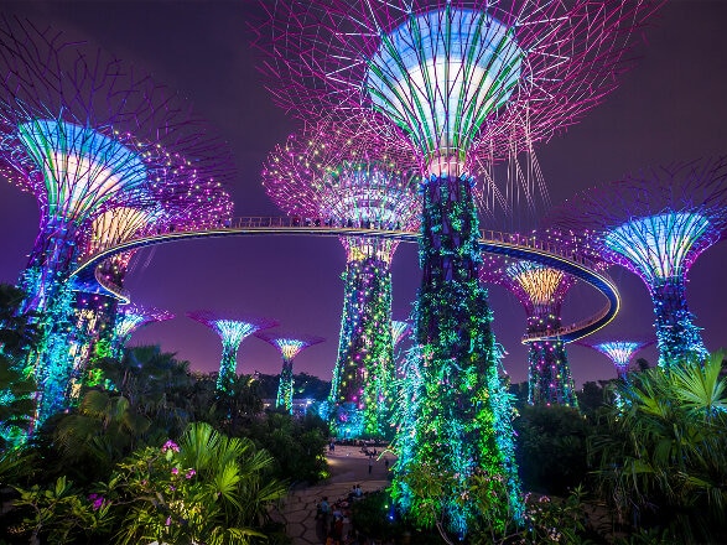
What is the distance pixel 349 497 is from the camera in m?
13.8

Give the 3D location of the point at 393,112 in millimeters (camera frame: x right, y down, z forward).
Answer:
(997, -5333, 13343)

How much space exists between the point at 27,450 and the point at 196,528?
5859mm

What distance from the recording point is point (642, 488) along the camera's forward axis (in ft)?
27.1

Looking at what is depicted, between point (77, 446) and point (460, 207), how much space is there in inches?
444

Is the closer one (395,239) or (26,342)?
(26,342)

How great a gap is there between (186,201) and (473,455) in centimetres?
1907

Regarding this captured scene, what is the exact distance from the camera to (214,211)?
27444 millimetres

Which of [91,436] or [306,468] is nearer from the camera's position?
[91,436]

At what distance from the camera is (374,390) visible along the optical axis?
2618 centimetres

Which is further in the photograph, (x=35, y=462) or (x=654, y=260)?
(x=654, y=260)

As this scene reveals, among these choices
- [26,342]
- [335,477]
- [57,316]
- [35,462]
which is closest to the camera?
[35,462]

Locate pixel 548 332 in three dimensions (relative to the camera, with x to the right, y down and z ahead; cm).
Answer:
(1596, 518, 3456)

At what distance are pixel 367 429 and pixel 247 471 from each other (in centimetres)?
1893

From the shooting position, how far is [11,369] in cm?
939

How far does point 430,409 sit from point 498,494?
2374mm

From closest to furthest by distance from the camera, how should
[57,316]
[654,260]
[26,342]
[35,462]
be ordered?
1. [35,462]
2. [26,342]
3. [57,316]
4. [654,260]

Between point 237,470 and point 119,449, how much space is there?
444 centimetres

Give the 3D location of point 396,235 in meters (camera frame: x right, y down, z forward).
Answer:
(2.12, -2.30, 25.23)

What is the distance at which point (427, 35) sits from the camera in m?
12.3

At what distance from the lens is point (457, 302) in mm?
10909

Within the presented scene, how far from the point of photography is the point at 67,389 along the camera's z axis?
18.8 meters

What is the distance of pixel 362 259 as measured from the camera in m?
28.4
